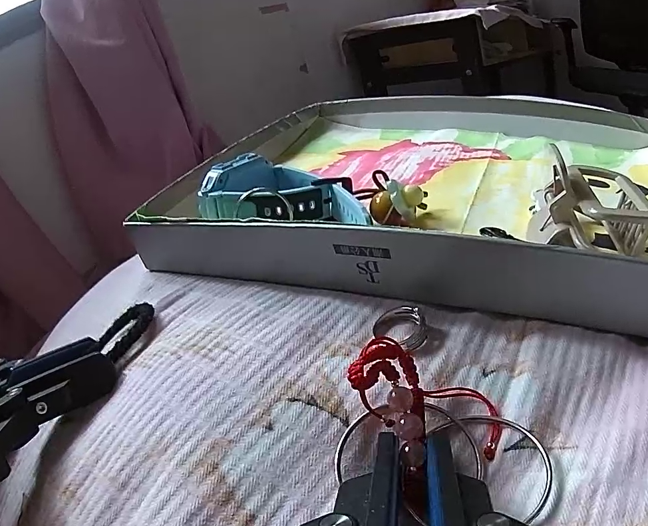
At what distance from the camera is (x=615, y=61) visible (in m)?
1.26

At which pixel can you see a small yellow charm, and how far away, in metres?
(402, 201), 0.201 metres

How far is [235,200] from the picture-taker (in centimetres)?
20.9

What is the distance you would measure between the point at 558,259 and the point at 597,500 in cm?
7.7

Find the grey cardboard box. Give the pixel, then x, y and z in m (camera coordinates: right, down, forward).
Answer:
[469,284], at (0.053, 0.007, 0.142)

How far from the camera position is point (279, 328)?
0.16 meters

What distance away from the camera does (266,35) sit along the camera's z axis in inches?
34.92

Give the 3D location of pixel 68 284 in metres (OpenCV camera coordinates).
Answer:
(-0.422, 0.013, 0.575)

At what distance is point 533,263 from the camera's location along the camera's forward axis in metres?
0.12

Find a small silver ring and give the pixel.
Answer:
(402, 315)

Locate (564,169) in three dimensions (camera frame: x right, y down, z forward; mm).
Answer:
(103, -46, 156)

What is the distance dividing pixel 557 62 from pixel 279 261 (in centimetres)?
205.1

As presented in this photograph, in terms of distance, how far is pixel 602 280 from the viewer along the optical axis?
0.11 metres

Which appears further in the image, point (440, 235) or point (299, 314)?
point (299, 314)

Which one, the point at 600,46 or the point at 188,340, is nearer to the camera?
the point at 188,340

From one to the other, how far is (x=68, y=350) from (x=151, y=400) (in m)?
0.07

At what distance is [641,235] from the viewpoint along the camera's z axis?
13.7cm

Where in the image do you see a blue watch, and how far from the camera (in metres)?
(276, 198), 0.207 metres

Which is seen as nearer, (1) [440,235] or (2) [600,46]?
(1) [440,235]

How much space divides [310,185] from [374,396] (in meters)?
0.14

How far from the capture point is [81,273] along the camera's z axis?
0.62m
